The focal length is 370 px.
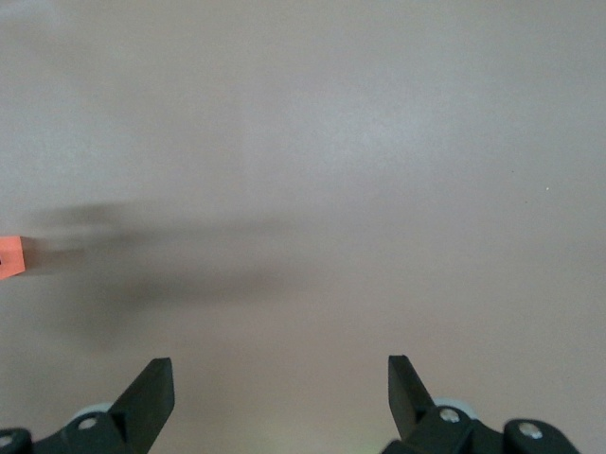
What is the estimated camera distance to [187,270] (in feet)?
2.071

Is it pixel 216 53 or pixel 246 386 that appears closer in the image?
pixel 216 53

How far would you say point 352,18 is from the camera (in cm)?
56.5

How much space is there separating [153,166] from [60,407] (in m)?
0.485

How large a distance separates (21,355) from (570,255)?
98.4 centimetres

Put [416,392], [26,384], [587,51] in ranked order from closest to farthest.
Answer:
[416,392] < [587,51] < [26,384]

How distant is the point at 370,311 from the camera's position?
638 millimetres

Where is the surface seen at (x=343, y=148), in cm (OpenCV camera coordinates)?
(6.1, -12.9, 59.6)

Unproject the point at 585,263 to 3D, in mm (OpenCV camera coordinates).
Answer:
(478, 60, 619)

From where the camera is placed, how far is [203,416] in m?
0.673

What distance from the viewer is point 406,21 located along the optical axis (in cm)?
56.4

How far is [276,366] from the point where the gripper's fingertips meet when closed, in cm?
52.8

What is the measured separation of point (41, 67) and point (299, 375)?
0.671 meters

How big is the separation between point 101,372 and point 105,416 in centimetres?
67.3

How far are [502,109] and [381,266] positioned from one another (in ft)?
1.049

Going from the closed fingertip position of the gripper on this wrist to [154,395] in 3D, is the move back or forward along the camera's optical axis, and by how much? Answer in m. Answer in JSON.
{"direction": "back", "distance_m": 0.029}

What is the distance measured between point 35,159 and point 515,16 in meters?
0.805

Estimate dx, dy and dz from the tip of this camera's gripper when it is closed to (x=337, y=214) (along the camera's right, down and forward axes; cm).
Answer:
(6.4, -8.4, 44.9)

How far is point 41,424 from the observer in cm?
67.9

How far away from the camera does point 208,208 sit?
2.014 feet

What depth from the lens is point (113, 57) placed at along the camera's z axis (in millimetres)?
579

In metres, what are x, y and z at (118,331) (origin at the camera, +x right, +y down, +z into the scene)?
(-0.333, 0.184, 0.649)

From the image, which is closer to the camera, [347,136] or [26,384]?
[347,136]

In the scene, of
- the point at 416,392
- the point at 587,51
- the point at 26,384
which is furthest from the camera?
the point at 26,384

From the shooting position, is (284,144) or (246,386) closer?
(284,144)

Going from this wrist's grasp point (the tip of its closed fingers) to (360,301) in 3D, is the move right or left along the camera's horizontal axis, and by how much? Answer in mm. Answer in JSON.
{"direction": "right", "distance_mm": 106}

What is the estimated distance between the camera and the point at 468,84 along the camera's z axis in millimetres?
578
